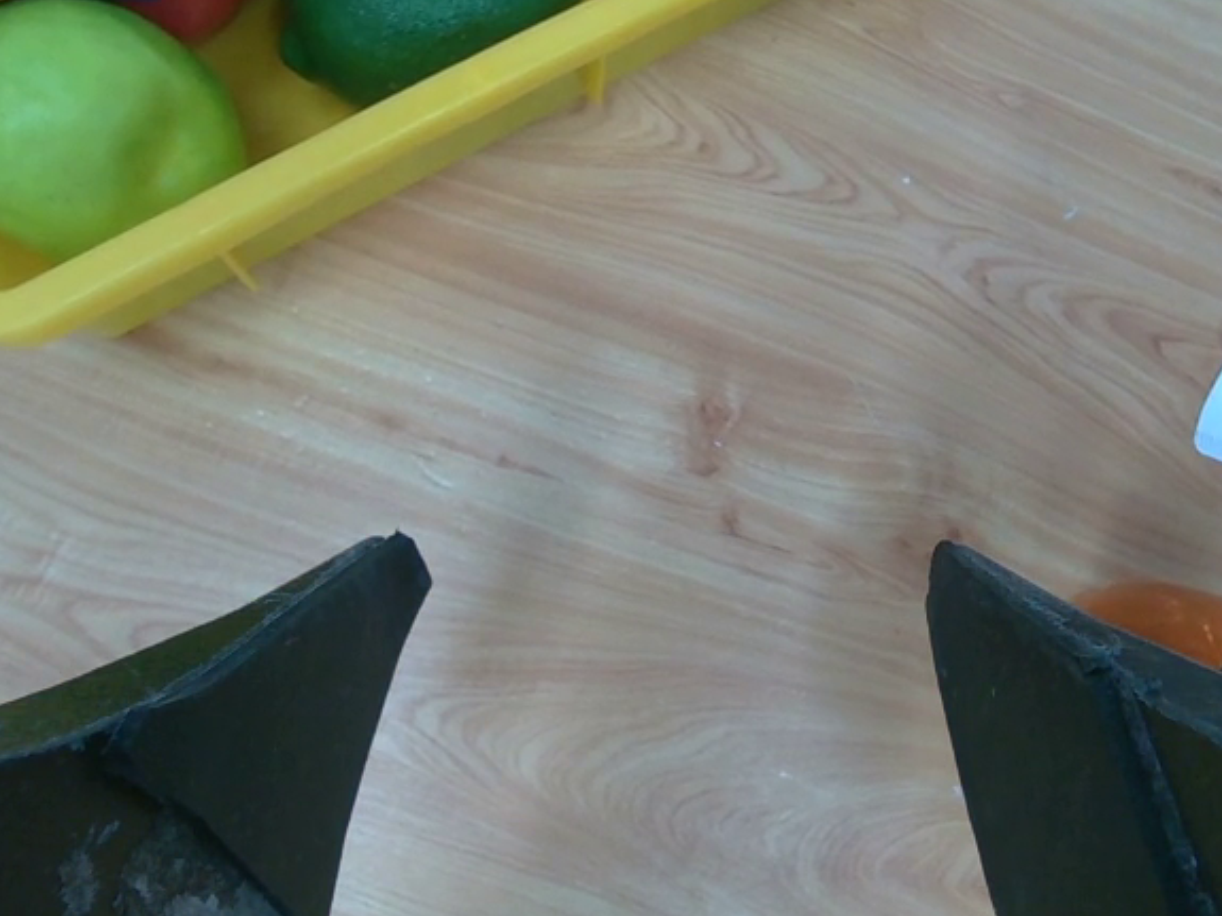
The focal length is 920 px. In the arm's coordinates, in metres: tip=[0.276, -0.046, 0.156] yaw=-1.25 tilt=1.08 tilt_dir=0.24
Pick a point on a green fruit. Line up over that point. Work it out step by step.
Green fruit: at (81, 113)
Where the gripper would land: (596, 589)
Gap right in the picture ≈ -0.131 m
Gap up in the picture ≈ 0.109 m
Picture right, in the arm's axes = (cos(yaw), sin(yaw)) = (cos(-1.25), sin(-1.25)) = (0.315, -0.949)
Picture up, in the arm's axes = (-sin(yaw), cos(yaw)) = (0.949, 0.315)
Move = gap right × picture right + gap up × picture up = -0.131 × (0.315, -0.949) + 0.109 × (0.949, 0.315) = (0.062, 0.159) m
New position = tip + move = (0.276, -0.046) + (0.062, 0.159) = (0.338, 0.113) m
Distance to move = √(0.062² + 0.159²) = 0.171 m
Lined up before the move (within 0.02 m)? 0.171 ≥ 0.02, so no
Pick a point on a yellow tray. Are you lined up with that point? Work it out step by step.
Yellow tray: at (338, 158)
Where the gripper would land: (596, 589)
Gap right in the picture ≈ -0.074 m
Gap up in the picture ≈ 0.108 m
Picture right, in the arm's axes = (cos(yaw), sin(yaw)) = (cos(-1.25), sin(-1.25)) = (0.315, -0.949)
Picture up, in the arm's axes = (-sin(yaw), cos(yaw)) = (0.949, 0.315)
Move = gap right × picture right + gap up × picture up = -0.074 × (0.315, -0.949) + 0.108 × (0.949, 0.315) = (0.079, 0.104) m
New position = tip + move = (0.276, -0.046) + (0.079, 0.104) = (0.355, 0.058) m
Distance to move = √(0.079² + 0.104²) = 0.131 m
Lined up (within 0.02 m)? 0.131 ≥ 0.02, so no
